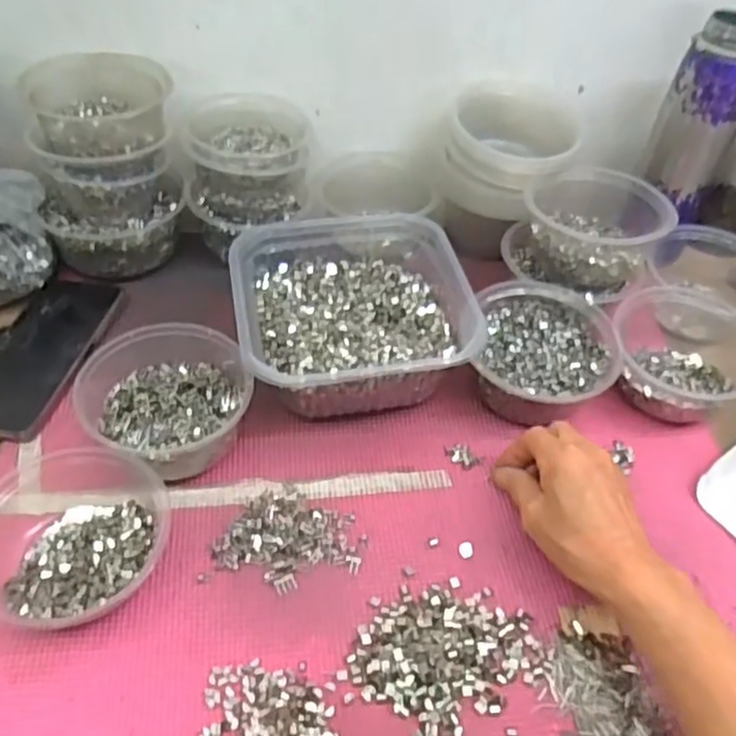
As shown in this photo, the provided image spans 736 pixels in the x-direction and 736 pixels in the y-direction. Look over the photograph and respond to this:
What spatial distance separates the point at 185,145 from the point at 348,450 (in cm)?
29.1

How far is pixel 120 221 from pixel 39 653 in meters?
0.35

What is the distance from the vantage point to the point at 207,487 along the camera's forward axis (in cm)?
48.0

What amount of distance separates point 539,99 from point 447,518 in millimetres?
385

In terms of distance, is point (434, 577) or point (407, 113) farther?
point (407, 113)

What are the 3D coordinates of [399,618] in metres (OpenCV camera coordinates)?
(0.019, 0.151, 0.419)

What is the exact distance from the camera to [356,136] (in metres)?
0.67

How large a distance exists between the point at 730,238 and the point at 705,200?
0.334ft

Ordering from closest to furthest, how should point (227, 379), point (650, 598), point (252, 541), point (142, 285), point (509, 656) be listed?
point (650, 598) → point (509, 656) → point (252, 541) → point (227, 379) → point (142, 285)

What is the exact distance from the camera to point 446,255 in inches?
21.47

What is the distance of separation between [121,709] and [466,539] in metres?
0.23

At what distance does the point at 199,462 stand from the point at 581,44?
0.49 metres

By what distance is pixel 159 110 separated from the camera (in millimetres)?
583

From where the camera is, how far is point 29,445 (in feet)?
1.64

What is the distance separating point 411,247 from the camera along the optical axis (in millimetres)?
583

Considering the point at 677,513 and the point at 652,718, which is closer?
the point at 652,718

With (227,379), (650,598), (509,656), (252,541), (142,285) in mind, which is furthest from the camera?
(142,285)

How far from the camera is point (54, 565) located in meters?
0.42

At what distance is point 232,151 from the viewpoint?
59.3cm

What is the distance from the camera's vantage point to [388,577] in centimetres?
44.0

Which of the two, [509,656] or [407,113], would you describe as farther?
[407,113]

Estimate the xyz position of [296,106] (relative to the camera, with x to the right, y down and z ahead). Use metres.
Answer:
(-0.066, -0.242, 0.643)

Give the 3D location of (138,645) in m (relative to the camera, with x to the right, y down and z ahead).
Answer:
(-0.134, 0.162, 0.406)
